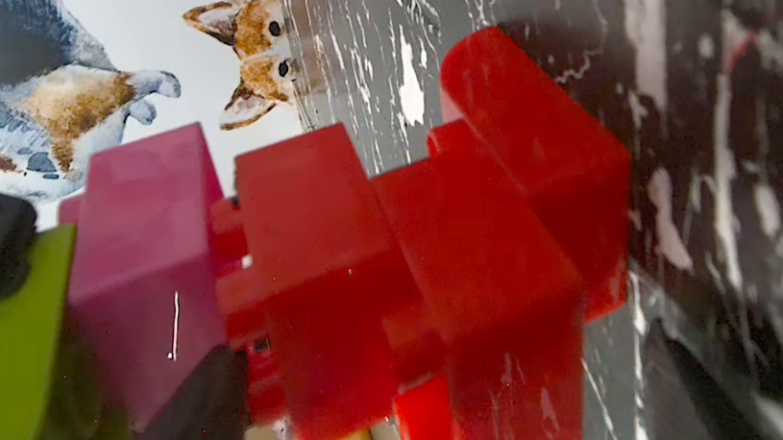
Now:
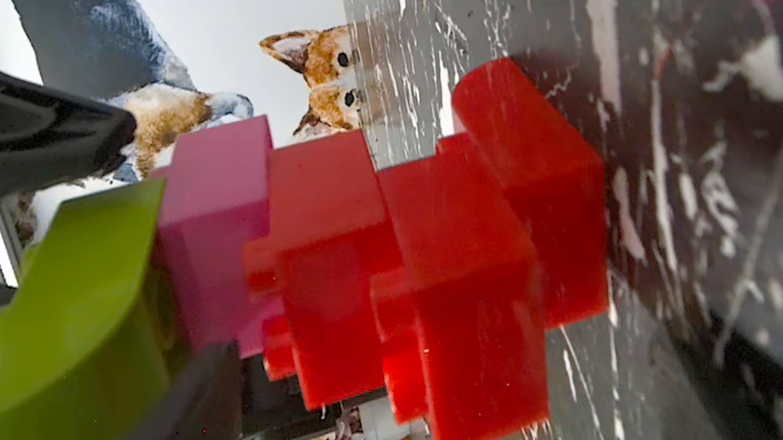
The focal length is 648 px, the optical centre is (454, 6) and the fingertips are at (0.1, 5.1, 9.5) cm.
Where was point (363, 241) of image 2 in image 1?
[368, 274]
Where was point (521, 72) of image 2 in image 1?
[523, 55]
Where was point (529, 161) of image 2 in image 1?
[546, 160]
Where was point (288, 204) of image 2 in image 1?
[267, 231]
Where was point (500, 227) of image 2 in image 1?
[542, 251]
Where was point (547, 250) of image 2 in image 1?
[577, 263]
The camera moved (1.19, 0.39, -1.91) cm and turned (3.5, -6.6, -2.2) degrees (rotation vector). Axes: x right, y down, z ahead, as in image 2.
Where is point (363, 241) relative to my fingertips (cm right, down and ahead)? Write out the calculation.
In image 1: (368, 274)
Lens distortion: small
Corrected for the turn = (368, 274) rotated by (-3.5, 6.6, 2.2) degrees = (431, 317)
Shift in y = 317 - 241 = 76 px
Pixels from centre = 317 - 6 = 311 px
Depth = (focal length · move down - pixels from centre · move ahead) / shift = (648 · 0.39 - 311 · (-1.91)) / 76 = (252.72 - (-594.01)) / 76 = 846.73 / 76 = 11.1 cm
Right of the camera ≈ -1.5 cm
Down from the camera ≈ 3.7 cm
Offset = (right, down, depth) - fingertips = (-1.5, 3.7, 11.1) - (0.1, 5.1, 9.5) = (-1.6, -1.4, 1.6) cm
Is that point where the fingertips would close? no
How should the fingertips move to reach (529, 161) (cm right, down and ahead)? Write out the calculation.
In image 1: (546, 160)
Lens distortion: small
Corrected for the turn = (546, 160) rotated by (-3.5, 6.6, 2.2) degrees = (619, 212)
Shift in x = 619 - 529 = 90 px
Pixels from centre = 619 - 454 = 165 px
Depth = (focal length · move right - pixels from centre · move ahead) / shift = (648 · 1.19 - 165 · (-1.91)) / 90 = (771.12 - (-315.15)) / 90 = 1086.27 / 90 = 12.1 cm
Right of the camera ≈ 1.4 cm
Down from the camera ≈ 2.7 cm
Offset = (right, down, depth) - fingertips = (1.4, 2.7, 12.1) - (0.1, 5.1, 9.5) = (1.3, -2.4, 2.6) cm
Is that point where the fingertips would close? no
